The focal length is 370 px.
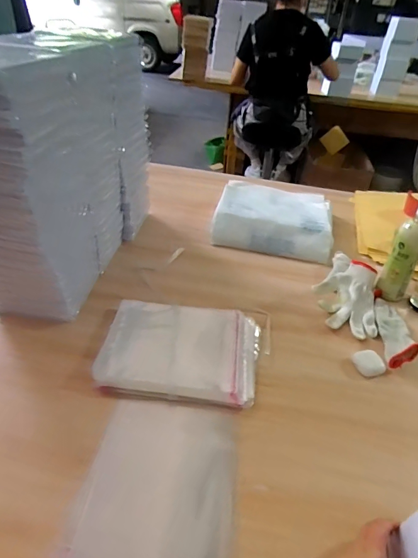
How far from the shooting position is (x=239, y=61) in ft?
6.633

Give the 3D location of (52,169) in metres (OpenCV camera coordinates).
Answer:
(-0.235, -0.165, 0.557)

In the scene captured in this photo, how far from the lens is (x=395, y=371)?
661 millimetres

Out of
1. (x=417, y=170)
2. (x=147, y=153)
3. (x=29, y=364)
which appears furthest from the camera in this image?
(x=417, y=170)

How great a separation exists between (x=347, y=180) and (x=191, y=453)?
2.211 m

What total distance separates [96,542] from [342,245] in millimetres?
843

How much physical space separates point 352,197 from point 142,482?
106.9 centimetres

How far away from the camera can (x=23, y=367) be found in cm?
64.9

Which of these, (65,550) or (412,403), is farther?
(412,403)

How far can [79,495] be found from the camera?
1.584 feet

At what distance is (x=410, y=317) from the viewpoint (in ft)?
2.634

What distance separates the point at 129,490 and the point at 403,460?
40.2cm

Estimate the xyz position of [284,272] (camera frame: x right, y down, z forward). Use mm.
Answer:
(183, -16, 894)

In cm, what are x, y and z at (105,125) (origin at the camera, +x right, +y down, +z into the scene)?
(-19.6, -29.2, 70.3)

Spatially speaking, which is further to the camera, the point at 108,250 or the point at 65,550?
the point at 108,250

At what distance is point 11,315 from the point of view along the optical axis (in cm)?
69.7

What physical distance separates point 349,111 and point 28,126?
8.043 ft

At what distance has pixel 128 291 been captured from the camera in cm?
77.1

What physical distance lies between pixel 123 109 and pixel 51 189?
30.1 cm

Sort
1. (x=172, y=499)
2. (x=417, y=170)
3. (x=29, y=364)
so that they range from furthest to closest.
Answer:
(x=417, y=170) → (x=29, y=364) → (x=172, y=499)

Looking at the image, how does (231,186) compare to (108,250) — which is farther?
(231,186)

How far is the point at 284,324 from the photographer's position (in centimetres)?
73.8

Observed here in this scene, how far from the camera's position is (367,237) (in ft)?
3.343
